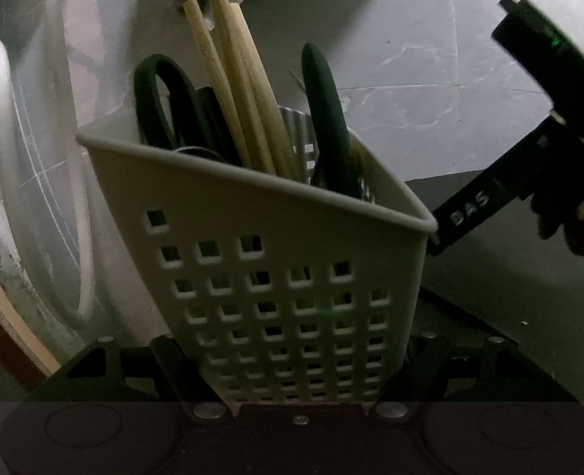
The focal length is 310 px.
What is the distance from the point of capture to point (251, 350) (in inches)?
3.16

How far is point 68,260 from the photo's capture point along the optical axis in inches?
15.25

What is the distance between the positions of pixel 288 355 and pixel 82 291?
33.9cm

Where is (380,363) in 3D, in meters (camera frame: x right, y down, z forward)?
(0.026, 0.037, 0.081)

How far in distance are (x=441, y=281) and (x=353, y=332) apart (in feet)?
0.688

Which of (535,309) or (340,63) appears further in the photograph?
(340,63)

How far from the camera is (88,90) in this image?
29.2 centimetres

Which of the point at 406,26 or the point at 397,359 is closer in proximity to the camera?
the point at 397,359

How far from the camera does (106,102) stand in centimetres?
30.6

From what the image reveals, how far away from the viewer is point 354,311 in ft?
0.236

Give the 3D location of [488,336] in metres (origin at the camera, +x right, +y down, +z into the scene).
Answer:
(0.149, 0.075, 0.189)

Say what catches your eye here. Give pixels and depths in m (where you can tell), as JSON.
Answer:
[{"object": "dark green handle", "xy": [326, 118]}, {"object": "white perforated utensil basket", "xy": [280, 275], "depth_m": 0.067}, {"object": "metal utensil", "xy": [366, 192]}, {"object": "white cable", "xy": [3, 98]}, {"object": "basket stand wooden chopsticks", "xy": [231, 81]}]

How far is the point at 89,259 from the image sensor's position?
1.087ft

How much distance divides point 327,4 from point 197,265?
0.375 m

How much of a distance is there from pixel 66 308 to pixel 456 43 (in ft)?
1.899

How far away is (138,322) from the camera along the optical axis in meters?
0.492

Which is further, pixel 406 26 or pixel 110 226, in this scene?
pixel 110 226

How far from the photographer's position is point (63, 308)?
0.714 ft
